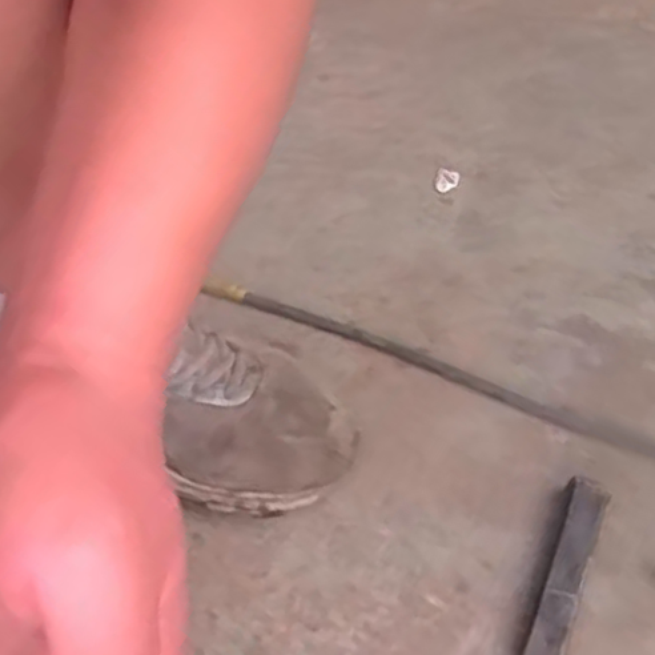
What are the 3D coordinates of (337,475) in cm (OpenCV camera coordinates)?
(0.7, 10.1, 59.8)

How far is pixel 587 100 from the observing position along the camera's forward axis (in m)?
0.922

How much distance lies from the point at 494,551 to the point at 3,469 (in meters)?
0.454

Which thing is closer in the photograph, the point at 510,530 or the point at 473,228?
the point at 510,530

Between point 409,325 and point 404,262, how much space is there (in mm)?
70

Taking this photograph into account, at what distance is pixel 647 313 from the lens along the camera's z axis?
75.4 centimetres

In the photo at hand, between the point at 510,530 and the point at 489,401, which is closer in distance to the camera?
the point at 510,530

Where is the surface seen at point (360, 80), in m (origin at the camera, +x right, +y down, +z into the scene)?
(0.037, -0.277, 0.916)

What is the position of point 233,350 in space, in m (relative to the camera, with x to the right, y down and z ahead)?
(-0.068, 0.016, 0.625)

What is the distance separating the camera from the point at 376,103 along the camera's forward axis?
0.904 meters

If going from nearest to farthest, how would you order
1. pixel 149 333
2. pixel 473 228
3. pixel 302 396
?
pixel 149 333 < pixel 302 396 < pixel 473 228

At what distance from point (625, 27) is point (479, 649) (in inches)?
31.26

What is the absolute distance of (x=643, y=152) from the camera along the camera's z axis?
876mm

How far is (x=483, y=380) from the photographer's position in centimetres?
69.4

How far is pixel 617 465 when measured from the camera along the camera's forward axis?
660mm

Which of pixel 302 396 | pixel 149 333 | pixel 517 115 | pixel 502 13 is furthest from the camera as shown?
pixel 502 13

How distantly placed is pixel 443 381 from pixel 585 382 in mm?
118

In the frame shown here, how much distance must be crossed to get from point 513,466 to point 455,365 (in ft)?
0.310

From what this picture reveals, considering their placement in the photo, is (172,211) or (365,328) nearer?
(172,211)

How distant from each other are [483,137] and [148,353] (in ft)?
2.308

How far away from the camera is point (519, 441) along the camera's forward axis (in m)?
0.670

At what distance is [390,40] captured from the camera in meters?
0.959

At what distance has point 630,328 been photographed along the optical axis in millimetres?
741
